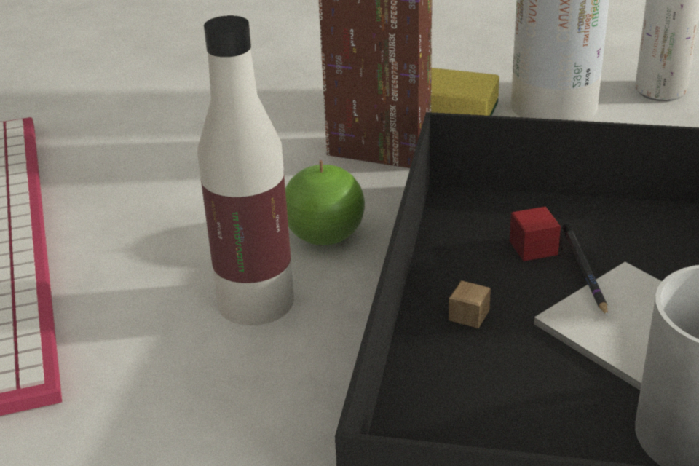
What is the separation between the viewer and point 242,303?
2.579ft

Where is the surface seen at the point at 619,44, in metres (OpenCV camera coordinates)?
(0.309, -0.217, 1.202)

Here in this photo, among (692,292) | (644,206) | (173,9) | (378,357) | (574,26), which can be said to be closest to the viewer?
(692,292)

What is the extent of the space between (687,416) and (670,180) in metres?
0.33

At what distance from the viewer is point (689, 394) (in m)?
0.62

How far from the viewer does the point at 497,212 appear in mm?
911

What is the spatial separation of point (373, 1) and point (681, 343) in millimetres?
433

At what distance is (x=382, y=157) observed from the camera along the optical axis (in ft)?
3.24

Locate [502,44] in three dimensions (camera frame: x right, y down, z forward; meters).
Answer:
(0.177, -0.219, 1.213)

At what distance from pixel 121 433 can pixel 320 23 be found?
0.41 metres

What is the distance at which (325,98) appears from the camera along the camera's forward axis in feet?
3.20

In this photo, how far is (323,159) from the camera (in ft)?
3.29

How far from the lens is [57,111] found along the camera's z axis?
111.0 cm

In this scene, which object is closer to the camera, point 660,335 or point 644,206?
point 660,335

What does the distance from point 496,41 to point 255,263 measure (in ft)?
1.87

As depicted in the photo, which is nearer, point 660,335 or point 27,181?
point 660,335

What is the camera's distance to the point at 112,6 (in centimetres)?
135.3

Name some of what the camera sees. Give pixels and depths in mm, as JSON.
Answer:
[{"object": "pencil", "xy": [585, 269], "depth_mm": 818}, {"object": "bottle", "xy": [243, 185], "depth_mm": 728}]
